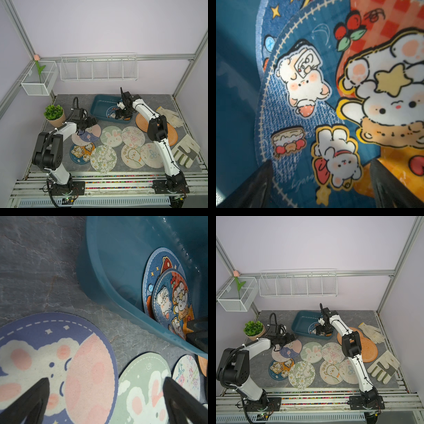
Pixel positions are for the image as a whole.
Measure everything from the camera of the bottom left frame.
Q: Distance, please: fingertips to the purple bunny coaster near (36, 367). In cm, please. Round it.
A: I'd put it at 7 cm.
